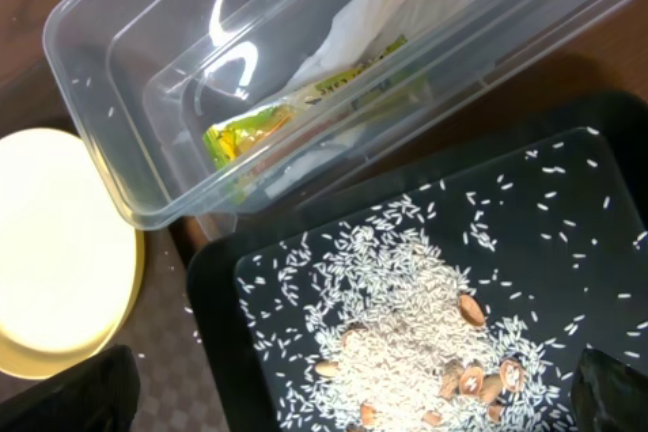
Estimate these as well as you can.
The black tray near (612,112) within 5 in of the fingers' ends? no
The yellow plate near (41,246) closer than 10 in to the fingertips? no
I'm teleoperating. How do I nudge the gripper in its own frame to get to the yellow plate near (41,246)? left by 9.6 in, down by 3.4 in and forward by 9.2 in
